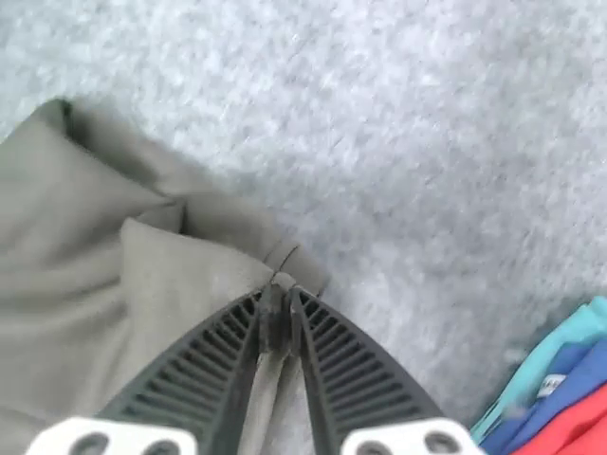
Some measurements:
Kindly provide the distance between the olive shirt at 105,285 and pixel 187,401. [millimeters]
about 99 mm

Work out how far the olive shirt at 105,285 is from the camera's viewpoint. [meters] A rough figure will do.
about 0.16 m

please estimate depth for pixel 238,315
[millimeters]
about 102 mm

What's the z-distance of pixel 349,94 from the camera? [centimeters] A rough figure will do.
about 20 cm

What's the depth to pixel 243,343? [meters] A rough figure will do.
about 0.09 m

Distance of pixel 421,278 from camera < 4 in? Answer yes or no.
no

